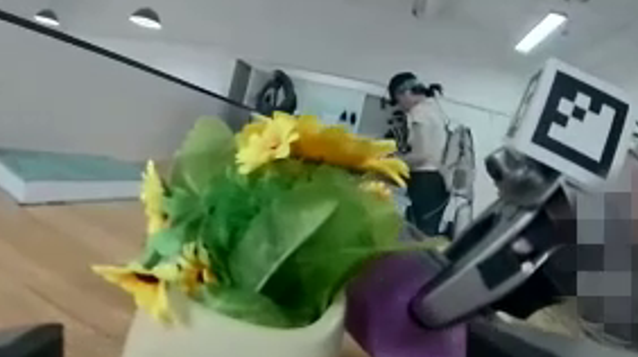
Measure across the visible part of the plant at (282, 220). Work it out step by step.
Real size: about 12.2 cm
Opposite edges: (144, 212), (402, 228)
Apparent size = sqrt((402 - 144)^2 + (228 - 212)^2) = 258 px
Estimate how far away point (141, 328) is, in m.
0.131
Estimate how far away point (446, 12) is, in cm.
467.4
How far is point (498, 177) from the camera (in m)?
0.220
